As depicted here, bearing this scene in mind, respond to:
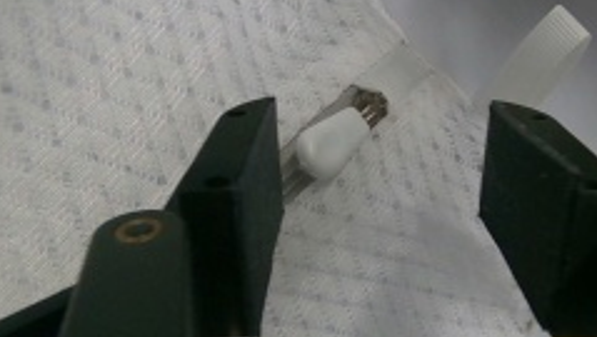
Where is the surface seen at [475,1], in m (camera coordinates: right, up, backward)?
(0.059, 0.055, -0.173)

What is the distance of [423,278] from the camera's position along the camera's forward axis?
5.21 inches

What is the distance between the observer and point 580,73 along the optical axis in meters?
0.187

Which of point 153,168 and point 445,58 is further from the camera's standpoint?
point 445,58

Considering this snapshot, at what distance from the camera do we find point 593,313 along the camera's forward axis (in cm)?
8.0

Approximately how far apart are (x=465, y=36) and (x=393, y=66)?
42 millimetres

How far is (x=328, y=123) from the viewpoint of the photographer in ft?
0.389

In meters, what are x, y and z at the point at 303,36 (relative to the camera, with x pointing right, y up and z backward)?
(0.001, 0.034, -0.137)

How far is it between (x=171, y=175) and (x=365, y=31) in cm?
6.4

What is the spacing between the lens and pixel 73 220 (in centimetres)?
11.0

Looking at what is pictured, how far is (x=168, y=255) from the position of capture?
2.69 inches

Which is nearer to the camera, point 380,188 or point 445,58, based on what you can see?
point 380,188

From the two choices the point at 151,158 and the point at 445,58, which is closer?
the point at 151,158

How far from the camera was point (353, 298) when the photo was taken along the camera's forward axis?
125 mm

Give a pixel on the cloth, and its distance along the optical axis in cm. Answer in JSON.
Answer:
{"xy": [46, 46], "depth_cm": 11.5}

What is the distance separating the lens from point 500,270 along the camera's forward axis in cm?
14.0

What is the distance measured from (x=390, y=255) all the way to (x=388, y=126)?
0.031 metres

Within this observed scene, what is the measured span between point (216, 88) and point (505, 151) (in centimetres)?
6.6
